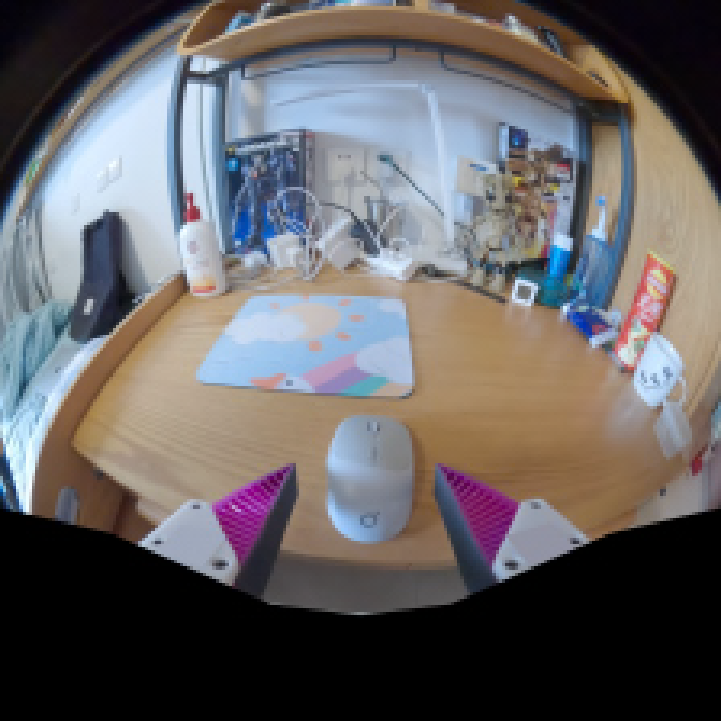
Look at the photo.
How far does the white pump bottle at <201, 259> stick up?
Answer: approx. 15.3 cm
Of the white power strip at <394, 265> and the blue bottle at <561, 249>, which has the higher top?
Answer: the blue bottle
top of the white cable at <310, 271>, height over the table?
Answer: approx. 16.2 cm
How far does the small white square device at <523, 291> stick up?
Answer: approx. 4.1 cm
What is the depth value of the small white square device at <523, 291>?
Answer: approx. 44.8 cm
